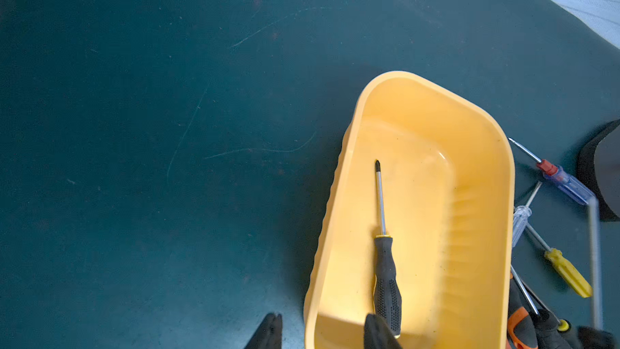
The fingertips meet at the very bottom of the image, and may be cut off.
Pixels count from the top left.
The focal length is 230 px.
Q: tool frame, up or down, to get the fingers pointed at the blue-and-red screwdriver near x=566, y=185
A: down
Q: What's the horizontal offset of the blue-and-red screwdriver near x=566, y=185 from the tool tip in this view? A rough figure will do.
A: right 325 millimetres
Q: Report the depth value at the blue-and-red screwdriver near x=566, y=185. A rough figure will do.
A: 306 millimetres
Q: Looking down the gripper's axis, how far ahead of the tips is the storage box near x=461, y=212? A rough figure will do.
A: 146 millimetres
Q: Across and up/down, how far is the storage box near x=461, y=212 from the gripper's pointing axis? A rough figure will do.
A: right 143 millimetres / down 32 millimetres
